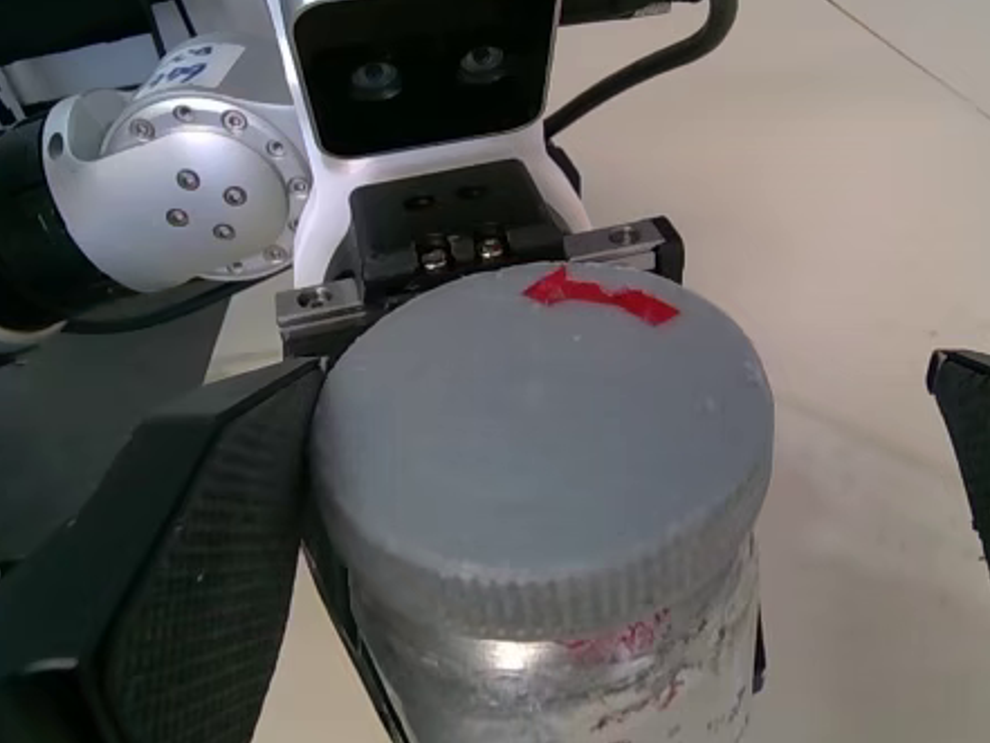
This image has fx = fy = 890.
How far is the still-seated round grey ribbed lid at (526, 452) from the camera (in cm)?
8.9
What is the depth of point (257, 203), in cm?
24.1
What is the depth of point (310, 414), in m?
0.10
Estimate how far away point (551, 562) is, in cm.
7.6
